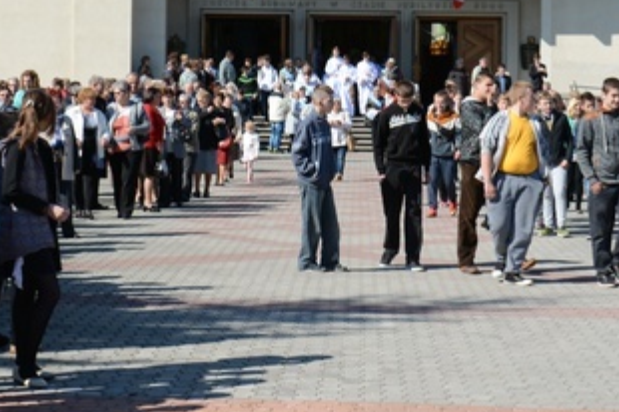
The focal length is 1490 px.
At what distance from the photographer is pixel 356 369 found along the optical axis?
1034cm

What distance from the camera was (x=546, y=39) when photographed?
120 ft

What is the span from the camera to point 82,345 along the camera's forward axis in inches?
437

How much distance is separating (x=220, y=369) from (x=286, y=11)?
28219 mm

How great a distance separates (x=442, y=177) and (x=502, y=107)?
16.5 feet

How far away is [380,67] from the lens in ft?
124

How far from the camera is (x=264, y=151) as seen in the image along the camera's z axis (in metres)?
34.7

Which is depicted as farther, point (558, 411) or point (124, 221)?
point (124, 221)

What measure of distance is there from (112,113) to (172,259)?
4959 millimetres

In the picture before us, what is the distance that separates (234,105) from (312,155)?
14.4 m

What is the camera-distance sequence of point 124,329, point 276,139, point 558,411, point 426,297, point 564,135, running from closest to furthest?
point 558,411 < point 124,329 < point 426,297 < point 564,135 < point 276,139

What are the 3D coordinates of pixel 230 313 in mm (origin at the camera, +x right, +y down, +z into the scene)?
(-673, 907, 12813)

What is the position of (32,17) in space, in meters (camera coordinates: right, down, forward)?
(-6.59, -4.48, 35.20)

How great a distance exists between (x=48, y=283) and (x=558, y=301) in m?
6.03

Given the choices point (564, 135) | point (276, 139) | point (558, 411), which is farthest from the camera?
point (276, 139)

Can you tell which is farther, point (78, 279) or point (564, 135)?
point (564, 135)

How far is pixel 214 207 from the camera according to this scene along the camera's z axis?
2337cm

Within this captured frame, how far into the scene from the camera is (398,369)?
10.3 metres

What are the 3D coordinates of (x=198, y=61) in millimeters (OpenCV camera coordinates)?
(-2501, -3260, 33471)

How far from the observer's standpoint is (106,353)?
10.8 meters

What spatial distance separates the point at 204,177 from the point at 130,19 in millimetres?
10698

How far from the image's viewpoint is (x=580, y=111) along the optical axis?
17906 millimetres

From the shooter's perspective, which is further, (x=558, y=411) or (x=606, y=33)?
(x=606, y=33)
